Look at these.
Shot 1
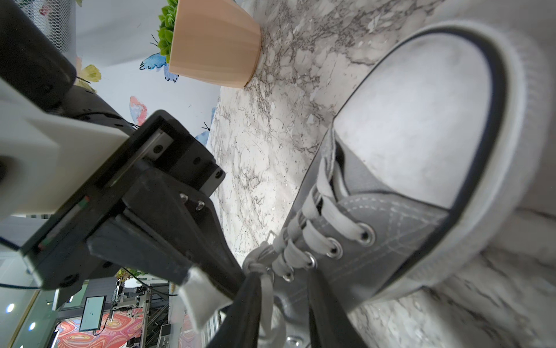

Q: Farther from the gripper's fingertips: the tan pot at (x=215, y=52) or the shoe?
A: the tan pot
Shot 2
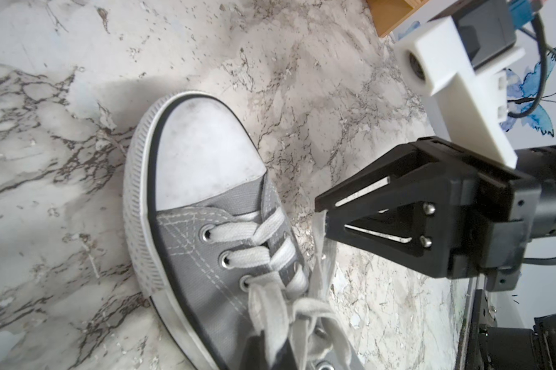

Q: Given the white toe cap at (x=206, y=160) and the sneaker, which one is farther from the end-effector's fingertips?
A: the white toe cap
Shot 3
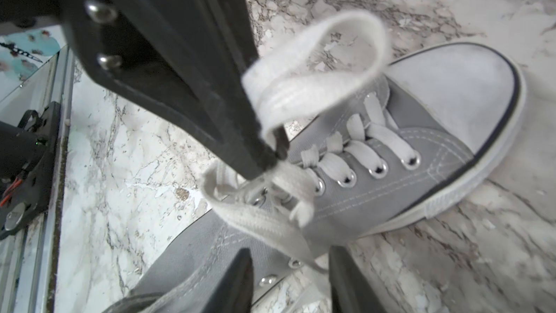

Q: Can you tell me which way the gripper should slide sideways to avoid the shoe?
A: left
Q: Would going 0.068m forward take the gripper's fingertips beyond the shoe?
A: yes
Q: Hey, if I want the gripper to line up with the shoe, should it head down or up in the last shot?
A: up
